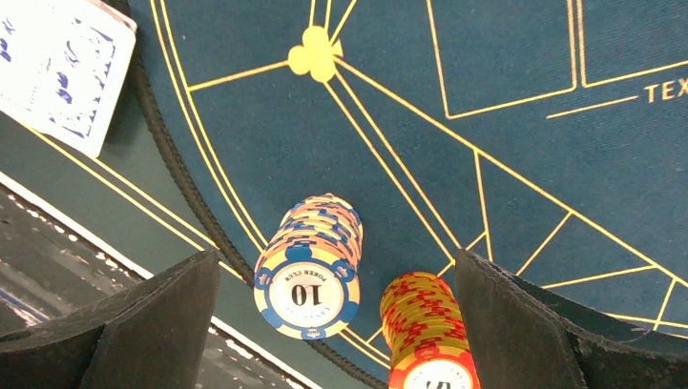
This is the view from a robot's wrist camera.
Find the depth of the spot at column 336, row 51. 192 mm
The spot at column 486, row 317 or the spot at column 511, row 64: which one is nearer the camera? The spot at column 486, row 317
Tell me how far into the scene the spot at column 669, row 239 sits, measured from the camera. 214 mm
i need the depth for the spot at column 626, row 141 200 mm
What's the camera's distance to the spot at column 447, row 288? 220 mm
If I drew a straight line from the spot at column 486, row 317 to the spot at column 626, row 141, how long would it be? 143 mm
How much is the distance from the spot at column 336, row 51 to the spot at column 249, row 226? 99 mm
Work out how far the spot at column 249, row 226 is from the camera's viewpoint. 221 mm
